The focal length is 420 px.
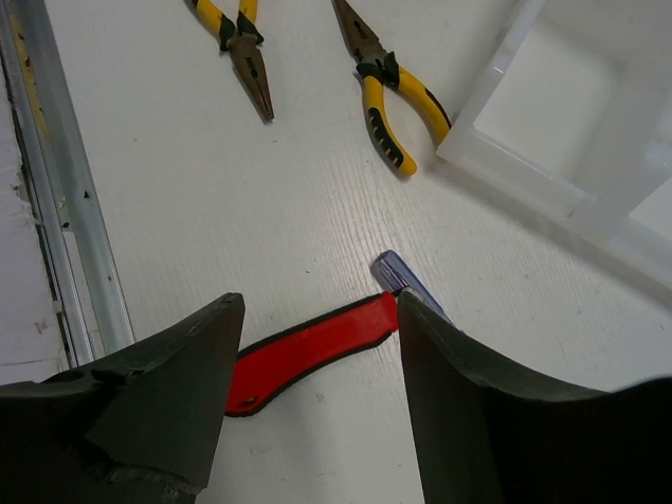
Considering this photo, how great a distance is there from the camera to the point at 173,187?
302mm

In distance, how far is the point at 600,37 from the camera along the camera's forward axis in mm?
343

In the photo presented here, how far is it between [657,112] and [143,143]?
0.357m

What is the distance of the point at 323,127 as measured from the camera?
0.322m

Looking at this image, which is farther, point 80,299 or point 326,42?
point 326,42

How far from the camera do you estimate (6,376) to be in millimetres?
264

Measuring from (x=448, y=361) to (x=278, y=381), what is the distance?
7.75 inches

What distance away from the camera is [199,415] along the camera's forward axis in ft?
0.345

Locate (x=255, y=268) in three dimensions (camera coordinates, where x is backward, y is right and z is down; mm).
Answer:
(-297, -57, 12)

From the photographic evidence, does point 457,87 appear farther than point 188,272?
Yes

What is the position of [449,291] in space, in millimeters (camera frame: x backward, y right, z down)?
(-306, 84, 29)

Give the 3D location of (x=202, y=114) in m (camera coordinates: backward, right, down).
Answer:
(-0.315, -0.101, -0.104)

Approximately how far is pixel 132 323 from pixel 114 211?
0.082 m

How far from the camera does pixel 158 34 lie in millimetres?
324

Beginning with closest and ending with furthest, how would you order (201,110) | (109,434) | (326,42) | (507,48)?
(109,434)
(507,48)
(201,110)
(326,42)

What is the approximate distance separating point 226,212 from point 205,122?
7.3 cm

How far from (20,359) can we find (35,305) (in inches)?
1.40

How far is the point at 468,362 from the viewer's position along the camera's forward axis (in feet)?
0.282

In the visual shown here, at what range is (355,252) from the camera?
1.002 ft

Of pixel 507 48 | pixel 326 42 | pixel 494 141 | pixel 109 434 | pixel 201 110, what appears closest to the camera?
pixel 109 434

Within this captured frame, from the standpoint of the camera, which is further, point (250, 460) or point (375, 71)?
point (375, 71)

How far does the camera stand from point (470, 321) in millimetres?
304

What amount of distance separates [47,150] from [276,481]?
0.937ft
